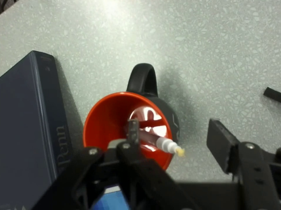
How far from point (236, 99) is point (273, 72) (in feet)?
0.146

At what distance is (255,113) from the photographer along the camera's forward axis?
9.36 inches

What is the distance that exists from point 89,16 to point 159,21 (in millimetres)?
102

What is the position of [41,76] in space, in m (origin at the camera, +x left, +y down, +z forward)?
(0.135, -0.040, 0.288)

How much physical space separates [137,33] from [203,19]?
82mm

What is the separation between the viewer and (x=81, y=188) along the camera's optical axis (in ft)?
0.297

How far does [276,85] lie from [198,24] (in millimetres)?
107

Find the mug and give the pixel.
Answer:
(175, 138)

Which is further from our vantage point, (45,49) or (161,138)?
(45,49)

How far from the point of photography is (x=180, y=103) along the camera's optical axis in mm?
265

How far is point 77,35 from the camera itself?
1.014ft

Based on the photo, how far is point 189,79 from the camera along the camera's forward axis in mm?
259

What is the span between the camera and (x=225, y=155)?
5.45 inches

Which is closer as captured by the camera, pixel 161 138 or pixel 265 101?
pixel 161 138

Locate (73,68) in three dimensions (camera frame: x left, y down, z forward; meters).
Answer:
(0.100, -0.055, 0.316)

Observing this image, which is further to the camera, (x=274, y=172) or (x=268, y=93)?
(x=268, y=93)

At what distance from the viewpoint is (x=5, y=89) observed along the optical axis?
0.318 m

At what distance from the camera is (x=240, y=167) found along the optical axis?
9.9 centimetres
